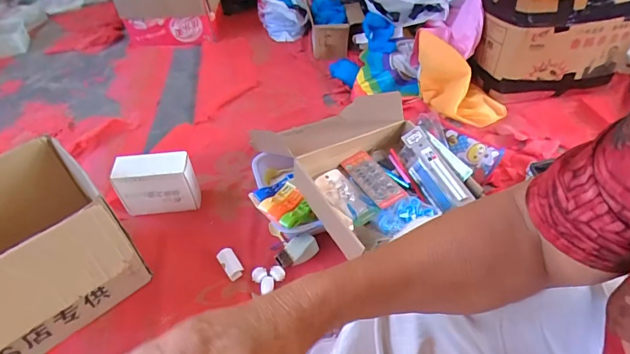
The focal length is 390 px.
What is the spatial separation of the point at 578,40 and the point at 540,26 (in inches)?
5.56

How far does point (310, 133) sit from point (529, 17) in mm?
704

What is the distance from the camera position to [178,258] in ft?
2.987

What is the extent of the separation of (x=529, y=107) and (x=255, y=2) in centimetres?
111.4

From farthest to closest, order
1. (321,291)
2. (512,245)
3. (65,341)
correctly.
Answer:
1. (65,341)
2. (512,245)
3. (321,291)

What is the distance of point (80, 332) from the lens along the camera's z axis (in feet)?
2.559

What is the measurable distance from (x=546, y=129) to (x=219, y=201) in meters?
0.979

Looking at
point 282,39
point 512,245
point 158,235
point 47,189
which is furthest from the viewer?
point 282,39

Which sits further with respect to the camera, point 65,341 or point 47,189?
point 47,189

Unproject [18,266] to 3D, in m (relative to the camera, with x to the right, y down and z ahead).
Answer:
(-0.458, 0.139, 0.605)

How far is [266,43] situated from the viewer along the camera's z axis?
1.633 m

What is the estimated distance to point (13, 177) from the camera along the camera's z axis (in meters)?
0.816

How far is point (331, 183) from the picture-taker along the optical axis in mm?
904

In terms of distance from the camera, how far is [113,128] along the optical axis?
1240 millimetres

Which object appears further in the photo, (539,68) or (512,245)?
(539,68)

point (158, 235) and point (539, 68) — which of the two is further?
point (539, 68)

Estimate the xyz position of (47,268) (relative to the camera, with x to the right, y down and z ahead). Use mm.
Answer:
(-424, 146, 621)

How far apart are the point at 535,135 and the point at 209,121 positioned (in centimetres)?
98.9

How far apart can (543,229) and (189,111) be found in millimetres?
1292

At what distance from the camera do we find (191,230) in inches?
38.48

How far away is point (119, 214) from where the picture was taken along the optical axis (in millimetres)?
1001

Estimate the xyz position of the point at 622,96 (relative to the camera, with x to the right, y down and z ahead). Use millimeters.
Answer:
(983, -259, 1253)

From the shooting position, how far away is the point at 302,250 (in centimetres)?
85.7
